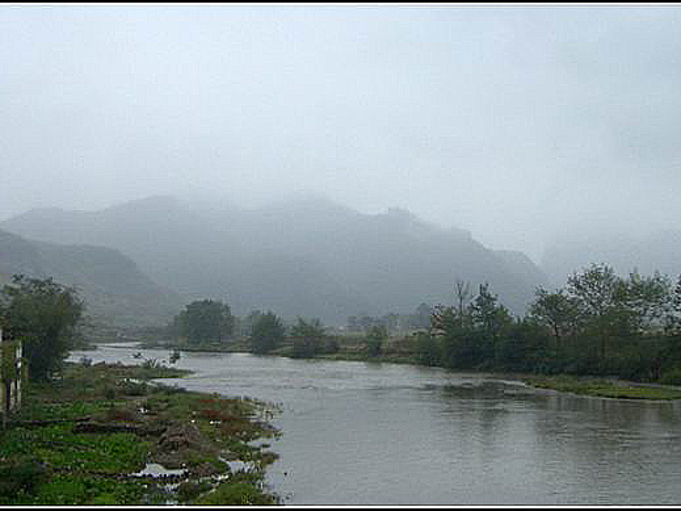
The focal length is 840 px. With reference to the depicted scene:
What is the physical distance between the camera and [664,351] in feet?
209

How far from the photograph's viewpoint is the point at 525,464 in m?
26.5

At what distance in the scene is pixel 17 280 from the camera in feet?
218

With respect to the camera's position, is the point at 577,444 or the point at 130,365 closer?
the point at 577,444

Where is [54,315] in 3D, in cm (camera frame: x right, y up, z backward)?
(-1752, -370, -5176)

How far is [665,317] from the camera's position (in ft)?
231

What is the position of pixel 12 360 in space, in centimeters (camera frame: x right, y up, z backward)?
(-1090, -349, -2810)

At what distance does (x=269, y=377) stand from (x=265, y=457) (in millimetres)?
40879

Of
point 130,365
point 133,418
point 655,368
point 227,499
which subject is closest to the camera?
point 227,499

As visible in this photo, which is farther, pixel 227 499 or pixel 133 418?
pixel 133 418

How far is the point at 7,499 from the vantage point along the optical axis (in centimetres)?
1870

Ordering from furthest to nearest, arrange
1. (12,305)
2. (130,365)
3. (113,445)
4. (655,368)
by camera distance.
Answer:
(130,365), (655,368), (12,305), (113,445)

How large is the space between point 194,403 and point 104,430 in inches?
453

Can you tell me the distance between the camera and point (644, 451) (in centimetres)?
2915

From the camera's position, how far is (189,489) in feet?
68.1

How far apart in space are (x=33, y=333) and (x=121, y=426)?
20.2 metres

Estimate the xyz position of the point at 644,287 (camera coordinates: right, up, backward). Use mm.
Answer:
(27202, -2811, -74170)

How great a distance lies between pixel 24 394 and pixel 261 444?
18219 millimetres

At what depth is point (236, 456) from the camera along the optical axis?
2718 cm

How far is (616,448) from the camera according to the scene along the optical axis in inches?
1171

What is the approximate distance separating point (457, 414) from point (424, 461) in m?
14.1

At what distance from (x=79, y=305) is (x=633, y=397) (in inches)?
1527

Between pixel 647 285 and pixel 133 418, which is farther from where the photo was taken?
pixel 647 285
